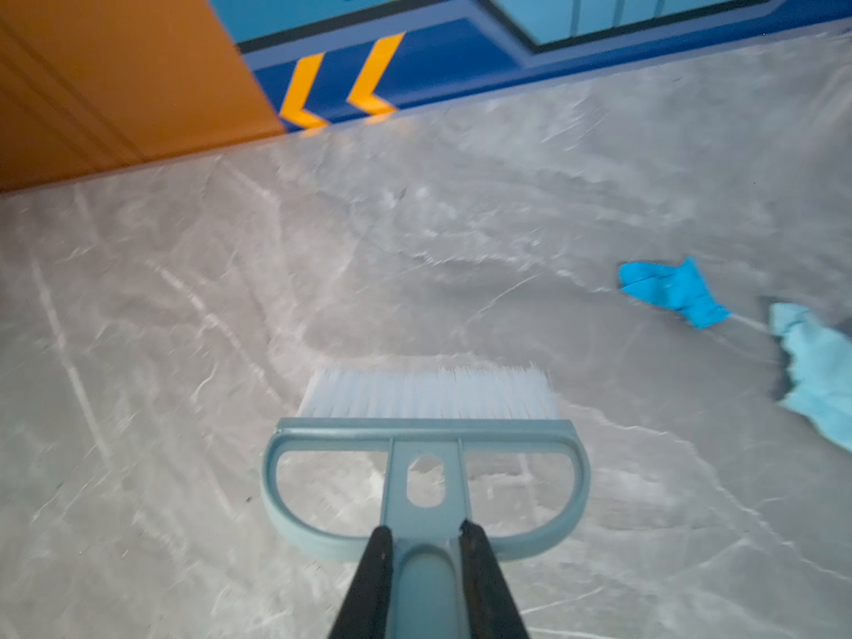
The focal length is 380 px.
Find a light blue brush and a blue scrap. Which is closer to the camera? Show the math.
Light blue brush: pixel (449, 415), depth ≈ 13.4 cm
Blue scrap: pixel (664, 286), depth ≈ 25.2 cm
Compare the depths: 13.4 < 25.2
Closer to the camera: light blue brush
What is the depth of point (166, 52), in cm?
38.0
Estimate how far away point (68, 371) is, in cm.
36.3
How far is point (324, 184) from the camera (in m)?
0.383
